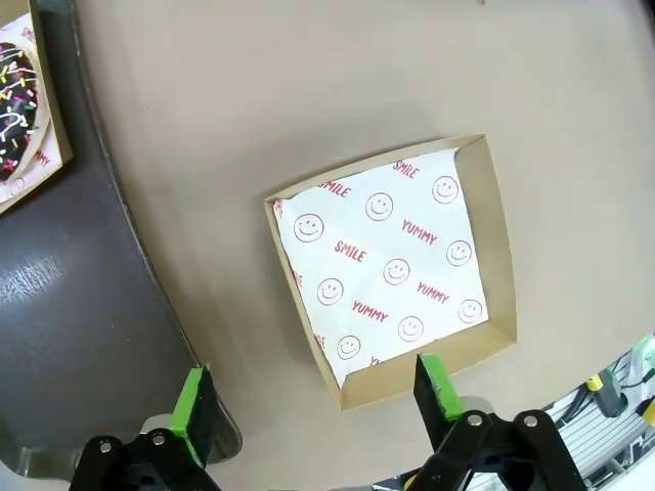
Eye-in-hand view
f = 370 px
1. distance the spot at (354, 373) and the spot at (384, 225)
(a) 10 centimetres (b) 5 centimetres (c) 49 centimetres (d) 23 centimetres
a
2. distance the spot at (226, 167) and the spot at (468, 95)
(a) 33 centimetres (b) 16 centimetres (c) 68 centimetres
b
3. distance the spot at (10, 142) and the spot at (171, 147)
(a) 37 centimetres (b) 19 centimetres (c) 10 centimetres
c
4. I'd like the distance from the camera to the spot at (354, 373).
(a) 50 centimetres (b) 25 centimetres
b
